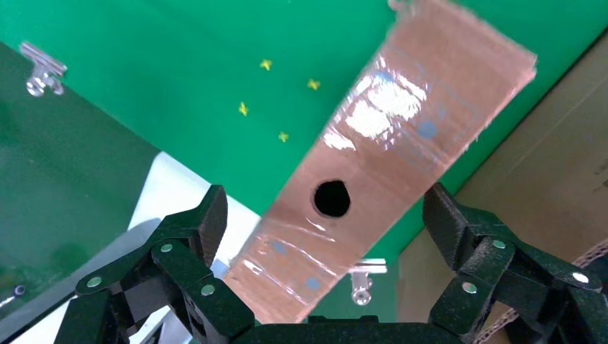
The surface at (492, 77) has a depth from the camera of 4 inches.
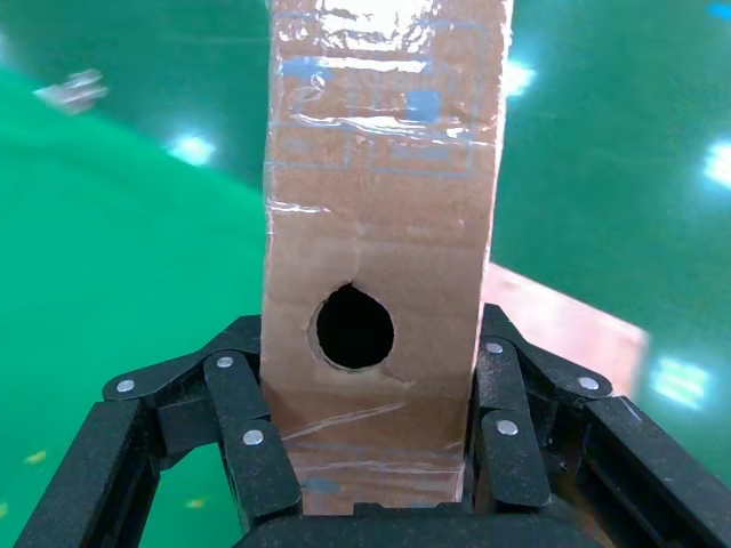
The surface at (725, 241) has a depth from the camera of 24 inches.
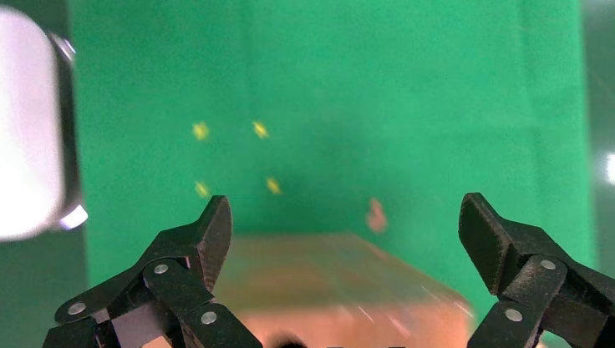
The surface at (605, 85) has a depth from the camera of 16 inches.
